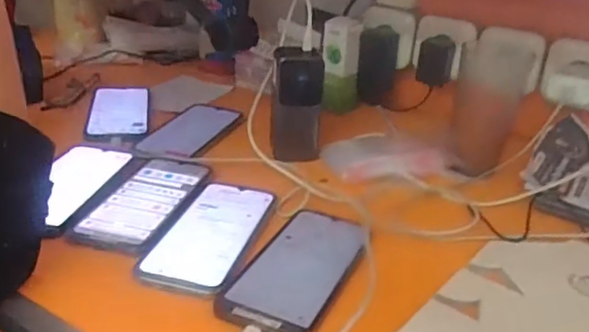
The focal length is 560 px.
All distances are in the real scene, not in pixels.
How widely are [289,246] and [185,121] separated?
32.1cm

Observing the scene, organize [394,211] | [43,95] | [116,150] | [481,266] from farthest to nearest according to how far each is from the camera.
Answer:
[43,95] → [116,150] → [394,211] → [481,266]

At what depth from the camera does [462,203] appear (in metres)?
0.603

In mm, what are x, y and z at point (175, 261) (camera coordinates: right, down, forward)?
(-102, 82, 483)

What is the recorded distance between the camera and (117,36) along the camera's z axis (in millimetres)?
1014

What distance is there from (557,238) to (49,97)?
70.1cm

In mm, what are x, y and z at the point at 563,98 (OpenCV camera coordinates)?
(321, -80, 674)

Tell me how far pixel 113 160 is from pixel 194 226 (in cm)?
17.3

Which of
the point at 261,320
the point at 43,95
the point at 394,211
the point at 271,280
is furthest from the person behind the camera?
the point at 43,95

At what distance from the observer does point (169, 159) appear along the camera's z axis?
0.661m

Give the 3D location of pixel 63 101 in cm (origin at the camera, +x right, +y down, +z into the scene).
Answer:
(-34.0, -9.4, 82.9)

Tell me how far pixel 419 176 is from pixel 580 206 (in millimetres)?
170

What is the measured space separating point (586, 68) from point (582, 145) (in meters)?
0.104

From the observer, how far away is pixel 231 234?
0.525 m

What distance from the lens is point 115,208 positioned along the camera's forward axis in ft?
1.815

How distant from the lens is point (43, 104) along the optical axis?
2.671ft

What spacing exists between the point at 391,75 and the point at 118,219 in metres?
0.489

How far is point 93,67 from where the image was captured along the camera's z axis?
0.954m

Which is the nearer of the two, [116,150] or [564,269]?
[564,269]

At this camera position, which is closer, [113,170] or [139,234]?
[139,234]

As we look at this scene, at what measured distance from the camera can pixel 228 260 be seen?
49.0 centimetres

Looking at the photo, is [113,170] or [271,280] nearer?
[271,280]

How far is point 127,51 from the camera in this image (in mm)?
1007
